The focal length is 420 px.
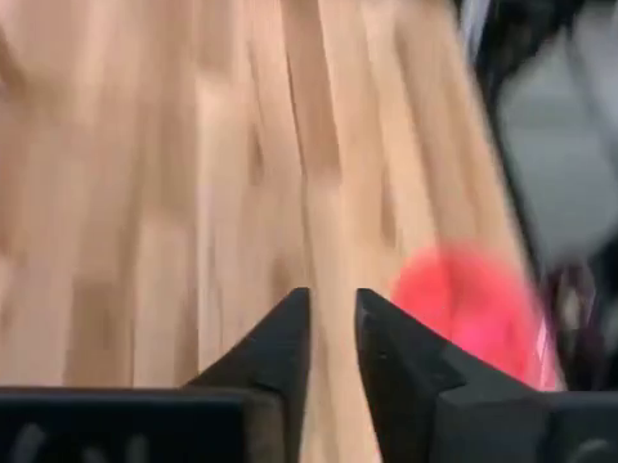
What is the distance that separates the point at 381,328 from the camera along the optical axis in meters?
0.08

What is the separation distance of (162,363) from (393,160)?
287 millimetres

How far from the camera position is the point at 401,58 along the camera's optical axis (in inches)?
19.37

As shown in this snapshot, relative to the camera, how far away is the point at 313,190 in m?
0.39

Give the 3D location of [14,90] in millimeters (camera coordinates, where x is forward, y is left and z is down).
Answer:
(341, 247, -118)

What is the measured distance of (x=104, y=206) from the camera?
327 mm

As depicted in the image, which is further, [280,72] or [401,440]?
[280,72]

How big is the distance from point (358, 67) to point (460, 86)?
131 millimetres

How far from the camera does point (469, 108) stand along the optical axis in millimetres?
491

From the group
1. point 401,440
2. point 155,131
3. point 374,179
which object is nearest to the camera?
point 401,440

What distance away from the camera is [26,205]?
0.31 meters

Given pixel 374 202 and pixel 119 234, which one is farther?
pixel 374 202

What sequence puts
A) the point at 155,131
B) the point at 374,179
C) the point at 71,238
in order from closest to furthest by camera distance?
the point at 71,238 → the point at 155,131 → the point at 374,179

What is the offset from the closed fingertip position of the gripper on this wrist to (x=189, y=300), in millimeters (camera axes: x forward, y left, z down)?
(208, 99, 33)

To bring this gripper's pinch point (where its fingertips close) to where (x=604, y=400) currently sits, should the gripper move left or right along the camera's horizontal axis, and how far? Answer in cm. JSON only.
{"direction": "right", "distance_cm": 1.8}

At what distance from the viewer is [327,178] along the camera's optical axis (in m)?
0.40

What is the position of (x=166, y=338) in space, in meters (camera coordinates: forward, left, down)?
(0.302, 0.105, 0.079)

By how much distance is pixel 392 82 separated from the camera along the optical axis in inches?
18.56

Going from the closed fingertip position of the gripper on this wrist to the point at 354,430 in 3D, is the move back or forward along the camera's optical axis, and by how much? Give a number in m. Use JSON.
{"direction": "forward", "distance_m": 0.206}

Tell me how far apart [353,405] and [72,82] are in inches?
14.24

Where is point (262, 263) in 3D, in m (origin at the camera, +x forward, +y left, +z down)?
(0.346, 0.039, 0.026)

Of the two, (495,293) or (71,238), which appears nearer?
(71,238)

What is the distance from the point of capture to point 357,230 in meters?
0.38

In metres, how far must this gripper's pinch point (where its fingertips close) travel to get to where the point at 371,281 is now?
0.26

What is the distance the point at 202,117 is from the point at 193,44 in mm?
89

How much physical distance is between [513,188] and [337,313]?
25.7 centimetres

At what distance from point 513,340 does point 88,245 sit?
14.72 inches
